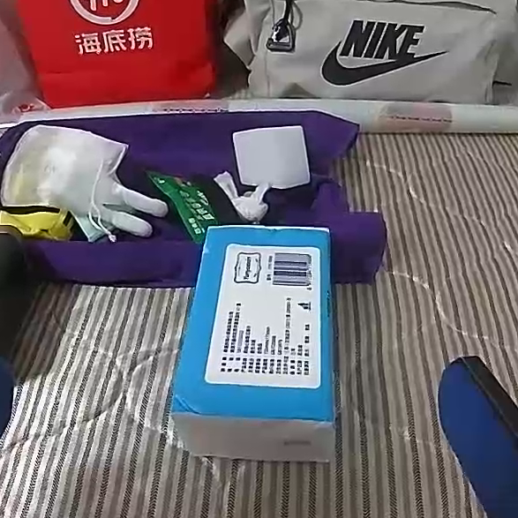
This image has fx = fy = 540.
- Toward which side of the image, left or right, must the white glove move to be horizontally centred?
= right
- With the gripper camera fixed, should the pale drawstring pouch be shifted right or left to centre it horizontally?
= right
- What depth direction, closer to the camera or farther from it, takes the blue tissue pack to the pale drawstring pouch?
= farther
